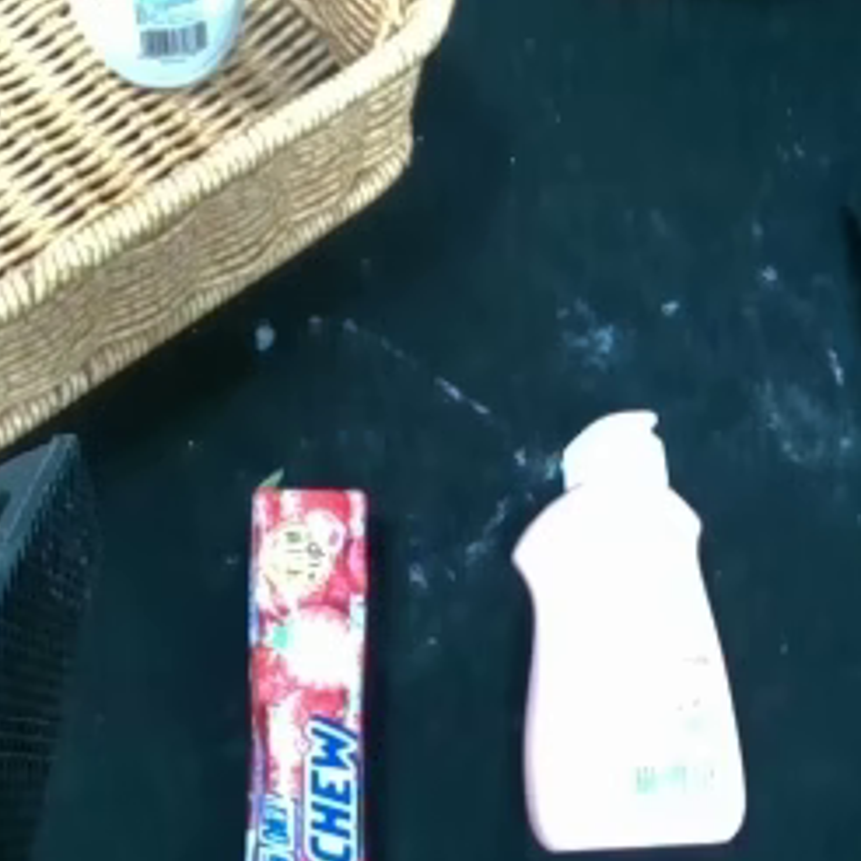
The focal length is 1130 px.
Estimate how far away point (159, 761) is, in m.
0.288
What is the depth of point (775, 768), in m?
0.311
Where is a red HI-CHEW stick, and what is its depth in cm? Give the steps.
Location: (309, 743)
Edge pixels: (250, 759), (362, 759)
Size in the image = 362 - 250 = 112 px
Physical size ≈ 2.7 cm
Distance = focal length × physical size / size in the image = 1130 × 2.7 / 112 = 27.2 cm
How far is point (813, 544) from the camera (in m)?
0.334
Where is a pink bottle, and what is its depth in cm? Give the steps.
Location: (628, 694)
Edge pixels: (613, 415), (638, 848)
Size in the image = √((638 - 613)² + (848 - 415)²) = 434 px
Physical size ≈ 11.5 cm
Distance = focal length × physical size / size in the image = 1130 × 11.5 / 434 = 29.9 cm
